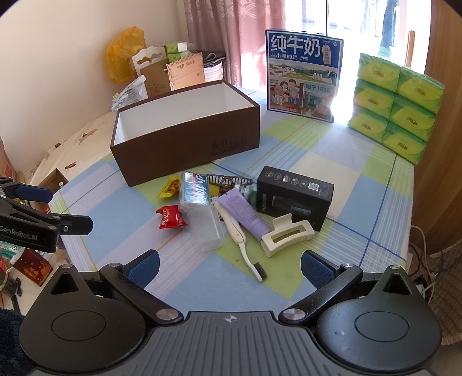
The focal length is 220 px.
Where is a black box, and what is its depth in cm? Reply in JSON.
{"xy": [283, 192], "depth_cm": 34.2}
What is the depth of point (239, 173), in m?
0.478
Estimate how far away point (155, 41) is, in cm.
156.0
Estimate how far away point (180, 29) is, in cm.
166.9
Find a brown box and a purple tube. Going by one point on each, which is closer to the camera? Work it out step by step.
Brown box: at (175, 131), depth: about 42.3 cm
Purple tube: at (233, 201), depth: about 38.4 cm
Compare the depths: 38.4 < 42.3
Closer to the camera: purple tube
